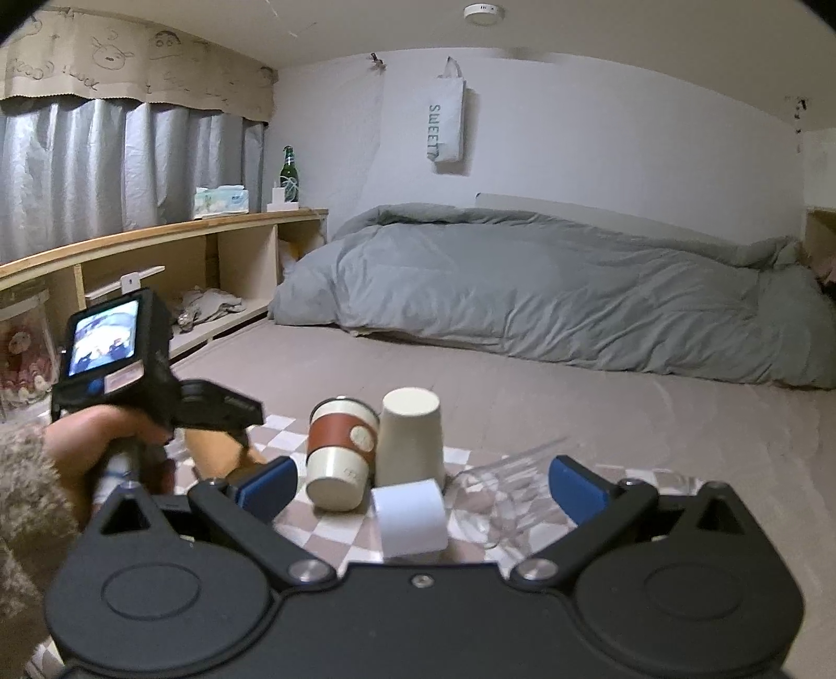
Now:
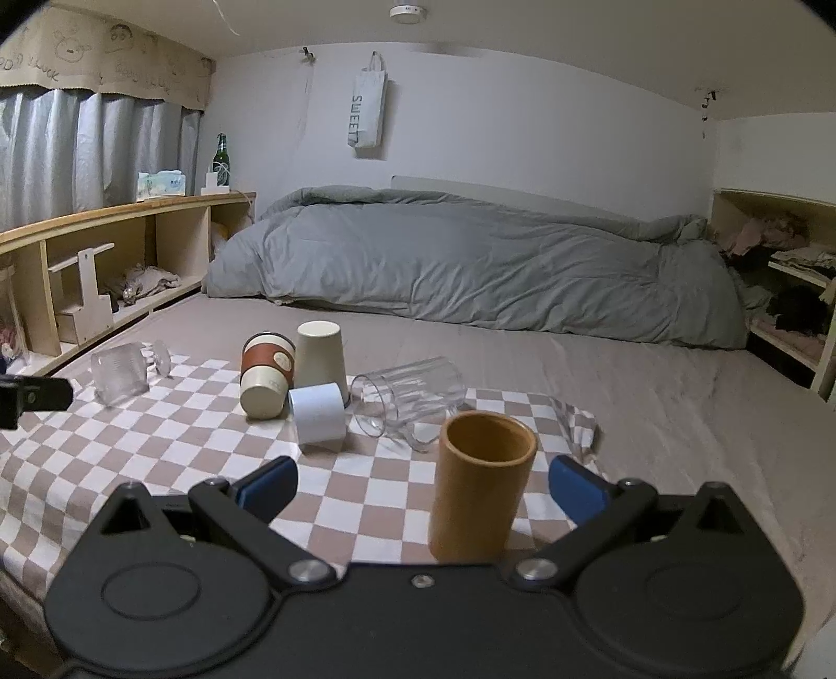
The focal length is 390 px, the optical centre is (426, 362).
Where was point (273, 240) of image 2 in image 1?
[347, 263]
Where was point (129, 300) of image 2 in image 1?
[185, 326]
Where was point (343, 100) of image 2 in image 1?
[419, 110]
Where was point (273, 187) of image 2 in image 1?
[346, 204]
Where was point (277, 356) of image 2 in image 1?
[355, 433]
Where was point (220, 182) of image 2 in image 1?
[288, 197]
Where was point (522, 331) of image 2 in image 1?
[623, 373]
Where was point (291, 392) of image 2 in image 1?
[375, 491]
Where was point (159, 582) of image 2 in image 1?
on the gripper
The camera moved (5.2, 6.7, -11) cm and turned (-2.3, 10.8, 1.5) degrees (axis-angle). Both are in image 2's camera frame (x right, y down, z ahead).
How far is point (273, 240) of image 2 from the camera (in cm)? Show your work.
Same point in image 1: (347, 263)
Lens distortion: too large to triangulate
Depth by eye: about 108.2 cm
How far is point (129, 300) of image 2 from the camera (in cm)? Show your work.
Same point in image 1: (185, 326)
Lens distortion: too large to triangulate
Depth by eye: about 83.0 cm
